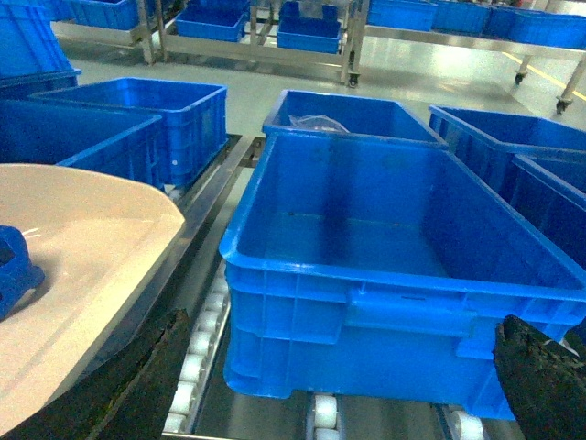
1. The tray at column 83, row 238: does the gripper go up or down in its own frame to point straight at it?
Down.
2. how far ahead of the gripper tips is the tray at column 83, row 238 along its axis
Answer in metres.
Approximately 0.167 metres.
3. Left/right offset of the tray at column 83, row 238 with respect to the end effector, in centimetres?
Left: 18.4 centimetres.
